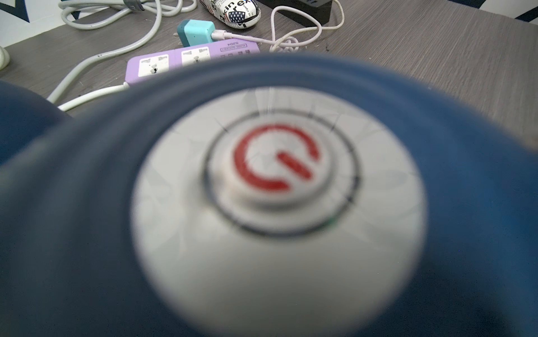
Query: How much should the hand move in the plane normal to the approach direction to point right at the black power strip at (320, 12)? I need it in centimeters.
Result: Right 8 cm; up 15 cm
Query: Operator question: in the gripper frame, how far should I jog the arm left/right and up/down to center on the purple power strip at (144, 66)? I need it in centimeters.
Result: Left 15 cm; up 8 cm
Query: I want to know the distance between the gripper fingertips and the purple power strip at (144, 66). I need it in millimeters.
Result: 249 mm
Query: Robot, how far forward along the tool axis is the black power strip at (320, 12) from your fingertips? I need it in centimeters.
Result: 31 cm
